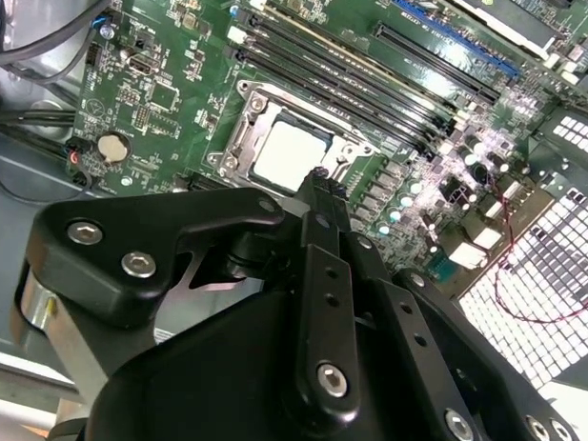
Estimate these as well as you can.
Give the 3D distance separating the spot at (1, 69) and the cpu at (290, 152). No need to be exact. Tell me briefly.
Answer: Around 20 cm.
The cpu at (290, 152) or the spot at (429, 294): which one is farther away from the camera? Tell me briefly.
Answer: It's the cpu at (290, 152).
What's the depth to the spot at (336, 332)? No need to be exact. Tell me briefly.
Answer: Looks like 7 cm.
